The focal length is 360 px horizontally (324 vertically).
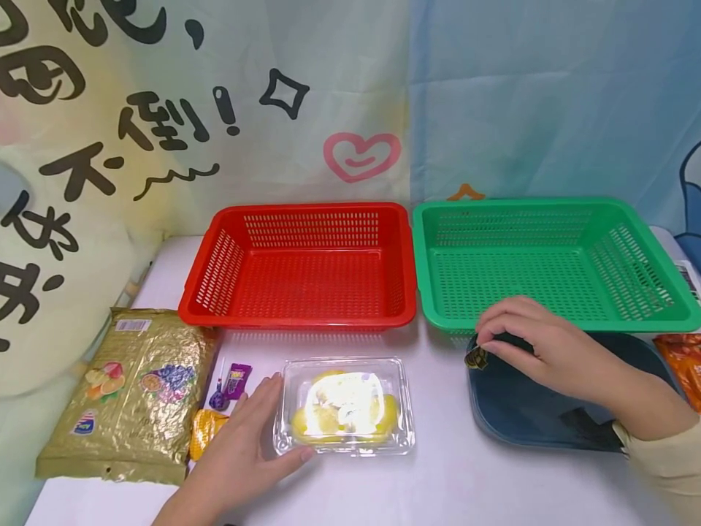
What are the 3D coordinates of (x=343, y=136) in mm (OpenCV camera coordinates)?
(-11, -215, 549)

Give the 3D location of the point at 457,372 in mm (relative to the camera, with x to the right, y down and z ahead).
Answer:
(156, 180, 537)

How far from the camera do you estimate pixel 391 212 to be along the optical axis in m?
0.62

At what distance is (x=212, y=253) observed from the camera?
1.973 ft

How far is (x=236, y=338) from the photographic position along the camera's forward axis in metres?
0.59

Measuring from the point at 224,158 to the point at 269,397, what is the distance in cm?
41.2

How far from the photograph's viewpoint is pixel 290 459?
16.00 inches

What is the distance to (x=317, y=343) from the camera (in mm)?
588

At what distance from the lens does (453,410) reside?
0.50 m

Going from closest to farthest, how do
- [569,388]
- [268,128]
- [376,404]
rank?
1. [569,388]
2. [376,404]
3. [268,128]

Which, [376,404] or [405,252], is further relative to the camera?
[405,252]

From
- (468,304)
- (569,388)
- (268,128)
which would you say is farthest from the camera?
(468,304)

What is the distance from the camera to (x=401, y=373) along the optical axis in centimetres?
48.2

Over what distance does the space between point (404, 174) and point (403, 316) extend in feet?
0.89

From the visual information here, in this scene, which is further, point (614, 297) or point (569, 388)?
point (614, 297)

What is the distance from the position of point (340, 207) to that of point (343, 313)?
0.693 feet

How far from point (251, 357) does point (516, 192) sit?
1.783 feet

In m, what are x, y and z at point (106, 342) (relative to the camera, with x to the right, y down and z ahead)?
(-0.392, 0.141, 0.561)

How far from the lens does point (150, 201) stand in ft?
2.14

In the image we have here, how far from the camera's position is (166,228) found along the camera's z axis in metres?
0.73

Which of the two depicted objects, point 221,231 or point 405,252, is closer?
point 405,252

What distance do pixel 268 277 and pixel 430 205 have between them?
0.33 meters

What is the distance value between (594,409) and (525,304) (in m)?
0.14
